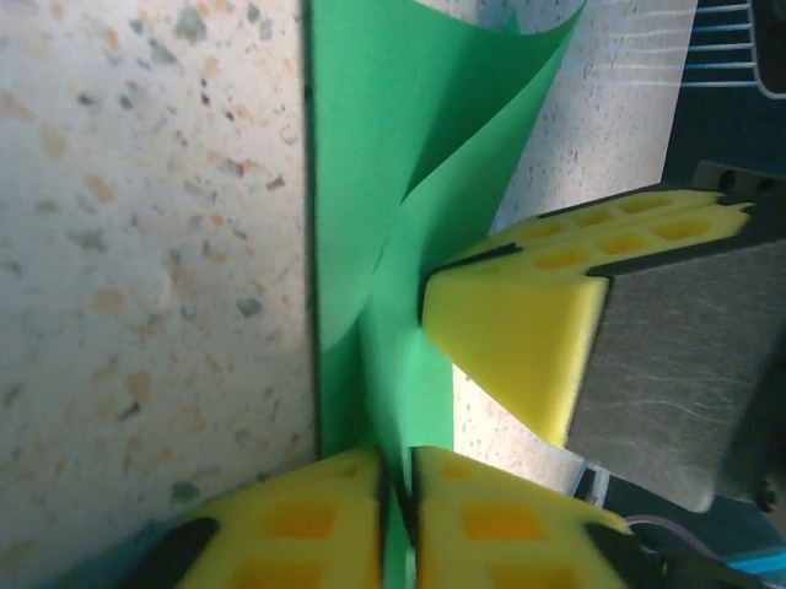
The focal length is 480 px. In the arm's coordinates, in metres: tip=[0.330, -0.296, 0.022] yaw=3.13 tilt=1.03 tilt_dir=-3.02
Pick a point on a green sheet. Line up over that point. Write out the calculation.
Green sheet: pixel (430, 98)
Going straight down, the gripper lands at: (399, 469)
Error right in the picture ~ 0.024 m
Error up in the picture ~ 0.068 m
Picture right, in the arm's axes = (cos(yaw), sin(yaw)) = (cos(3.13), sin(3.13)) = (-1.000, 0.012)
Picture up, in the arm's axes = (-sin(yaw), cos(yaw)) = (-0.012, -1.000)
Move = error right * picture right + error up * picture up = 0.024 * (-1.000, 0.012) + 0.068 * (-0.012, -1.000) = (-0.025, -0.068) m
Goal = tip + move = (0.330, -0.296) + (-0.025, -0.068) = (0.305, -0.364) m
Length of the move = sqrt((-0.025)**2 + (-0.068)**2) = 0.072 m
Lined up before moving (within 0.02 m)? 0.072 >= 0.02, so no
